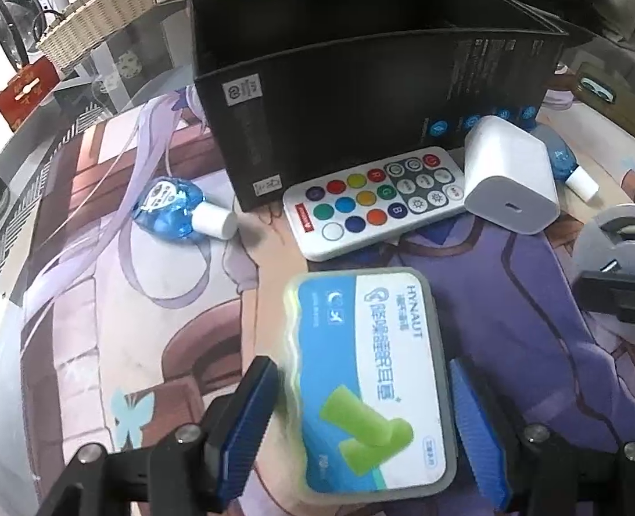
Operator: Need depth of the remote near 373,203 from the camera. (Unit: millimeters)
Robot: Roughly 153 millimeters
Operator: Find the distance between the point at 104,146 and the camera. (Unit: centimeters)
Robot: Roughly 21.0 centimeters
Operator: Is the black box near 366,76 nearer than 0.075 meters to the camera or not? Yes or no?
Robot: No
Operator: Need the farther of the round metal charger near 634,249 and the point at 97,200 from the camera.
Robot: The point at 97,200
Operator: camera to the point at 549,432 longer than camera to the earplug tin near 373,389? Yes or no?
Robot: No
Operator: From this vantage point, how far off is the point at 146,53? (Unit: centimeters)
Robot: Roughly 35.1 centimeters
